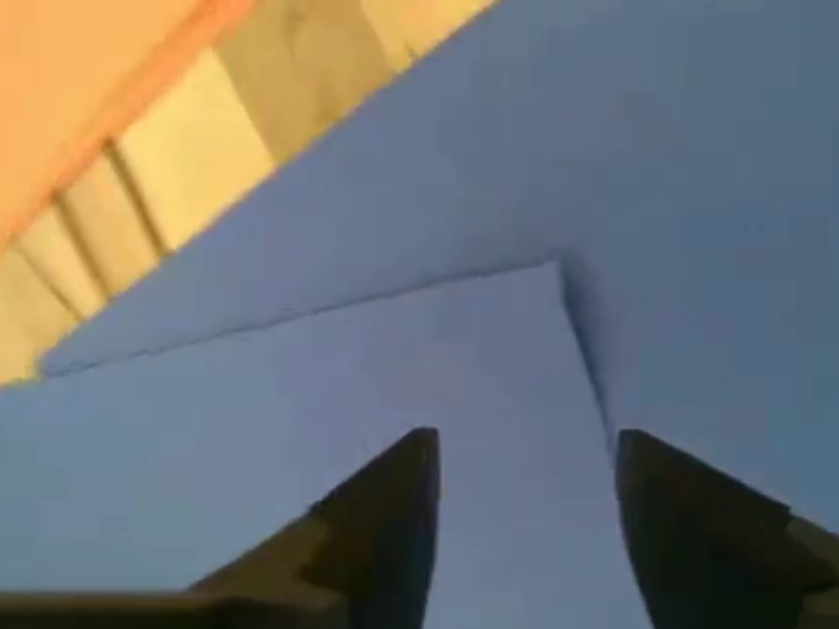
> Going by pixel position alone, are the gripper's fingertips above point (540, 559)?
yes
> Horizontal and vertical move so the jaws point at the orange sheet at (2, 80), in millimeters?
left: 165, up: 66
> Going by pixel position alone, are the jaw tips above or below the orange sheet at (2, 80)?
below
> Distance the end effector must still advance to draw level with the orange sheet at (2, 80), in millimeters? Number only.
127
